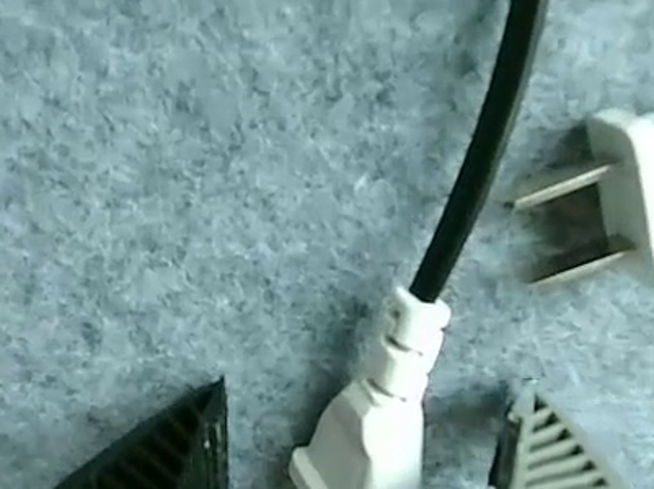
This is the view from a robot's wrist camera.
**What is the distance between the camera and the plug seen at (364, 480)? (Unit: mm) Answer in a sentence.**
Along the camera's viewing axis, the plug seen at (364, 480) is 102mm out.

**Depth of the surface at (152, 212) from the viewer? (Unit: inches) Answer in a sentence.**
The camera is separated from the surface at (152, 212) by 4.1in.

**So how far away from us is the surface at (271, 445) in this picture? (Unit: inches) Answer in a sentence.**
In this image, the depth of the surface at (271, 445) is roughly 4.8in.

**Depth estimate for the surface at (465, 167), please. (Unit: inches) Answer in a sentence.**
From where the picture was taken, the surface at (465, 167) is about 3.8in away.

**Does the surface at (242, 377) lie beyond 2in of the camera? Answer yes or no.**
yes

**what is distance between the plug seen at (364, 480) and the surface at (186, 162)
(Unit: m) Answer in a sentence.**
A straight line from the plug seen at (364, 480) to the surface at (186, 162) would be 0.051m long.

